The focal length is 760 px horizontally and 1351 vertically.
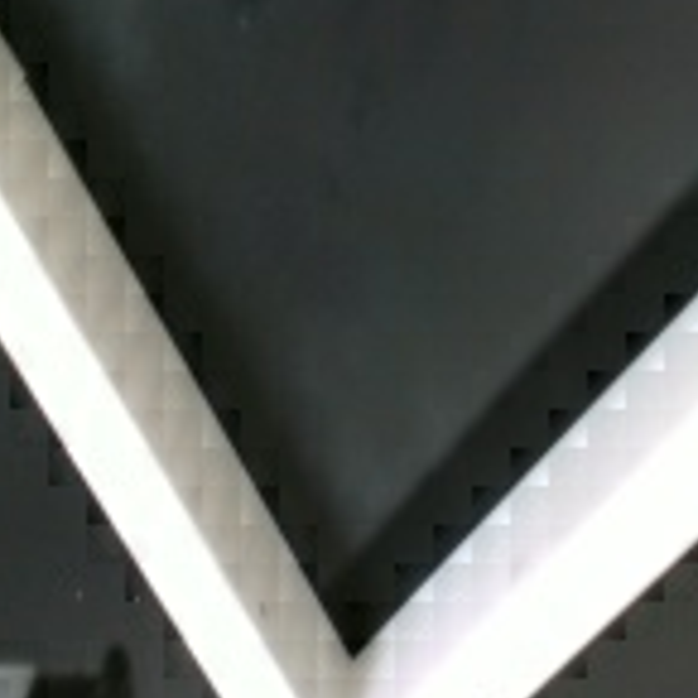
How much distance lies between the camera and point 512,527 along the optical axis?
0.783 feet

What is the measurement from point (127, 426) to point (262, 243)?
0.163 feet

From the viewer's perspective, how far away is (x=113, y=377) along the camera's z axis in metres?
0.23

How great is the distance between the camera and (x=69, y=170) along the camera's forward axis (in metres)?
0.24

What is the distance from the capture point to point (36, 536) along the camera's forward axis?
0.28 m

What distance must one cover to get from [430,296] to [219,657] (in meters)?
0.09

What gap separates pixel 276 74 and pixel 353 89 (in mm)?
23

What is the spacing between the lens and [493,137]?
0.717 ft

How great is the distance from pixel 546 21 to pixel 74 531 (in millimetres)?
187

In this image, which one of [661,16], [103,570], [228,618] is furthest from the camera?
[103,570]

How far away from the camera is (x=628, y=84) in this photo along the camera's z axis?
0.21m

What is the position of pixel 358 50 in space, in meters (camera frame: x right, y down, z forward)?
(0.003, -0.048, 0.218)

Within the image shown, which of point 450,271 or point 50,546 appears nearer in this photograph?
point 450,271

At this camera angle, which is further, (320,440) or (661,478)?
(320,440)

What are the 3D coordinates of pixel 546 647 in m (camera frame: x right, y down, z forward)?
(0.059, 0.050, 0.224)

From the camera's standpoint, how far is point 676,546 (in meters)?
0.21

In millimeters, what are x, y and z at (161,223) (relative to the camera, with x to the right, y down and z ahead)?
(-58, -22, 240)

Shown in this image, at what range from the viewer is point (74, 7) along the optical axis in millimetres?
226

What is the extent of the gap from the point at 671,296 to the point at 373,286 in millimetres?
91

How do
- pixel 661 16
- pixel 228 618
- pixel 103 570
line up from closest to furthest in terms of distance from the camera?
pixel 661 16, pixel 228 618, pixel 103 570

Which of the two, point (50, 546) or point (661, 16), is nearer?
point (661, 16)

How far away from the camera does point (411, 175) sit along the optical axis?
0.23 m

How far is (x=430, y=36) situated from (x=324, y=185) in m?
0.04
